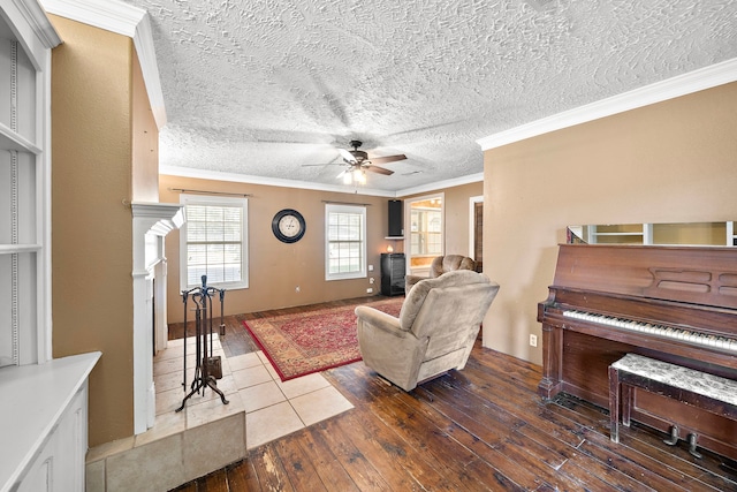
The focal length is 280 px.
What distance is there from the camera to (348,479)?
1.57 meters

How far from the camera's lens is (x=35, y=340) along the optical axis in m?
1.26

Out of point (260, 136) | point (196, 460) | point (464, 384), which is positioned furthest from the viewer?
point (260, 136)

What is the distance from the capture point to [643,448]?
69.7 inches

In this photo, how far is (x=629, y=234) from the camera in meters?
2.28

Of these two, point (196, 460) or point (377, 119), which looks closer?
point (196, 460)

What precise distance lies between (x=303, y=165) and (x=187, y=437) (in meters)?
3.47

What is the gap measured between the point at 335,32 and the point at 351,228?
4823 millimetres

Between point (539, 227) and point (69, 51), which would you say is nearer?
point (69, 51)

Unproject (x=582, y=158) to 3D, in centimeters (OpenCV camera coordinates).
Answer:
(195, -80, 258)

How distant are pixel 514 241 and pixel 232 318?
440cm

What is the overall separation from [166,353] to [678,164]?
4.46 meters

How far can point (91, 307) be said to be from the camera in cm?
137

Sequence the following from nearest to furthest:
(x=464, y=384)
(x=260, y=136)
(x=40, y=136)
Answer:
(x=40, y=136) → (x=464, y=384) → (x=260, y=136)

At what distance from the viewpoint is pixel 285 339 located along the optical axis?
371 centimetres

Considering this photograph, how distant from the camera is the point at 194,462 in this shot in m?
1.56

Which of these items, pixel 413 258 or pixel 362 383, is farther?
pixel 413 258

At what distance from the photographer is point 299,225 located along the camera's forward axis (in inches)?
220

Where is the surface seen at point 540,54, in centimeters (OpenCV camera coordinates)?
(108, -120, 177)

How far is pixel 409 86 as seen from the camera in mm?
2137

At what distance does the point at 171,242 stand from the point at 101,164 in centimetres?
359

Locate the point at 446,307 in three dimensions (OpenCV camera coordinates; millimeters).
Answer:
(599, 470, 2182)

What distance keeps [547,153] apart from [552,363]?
6.42 ft
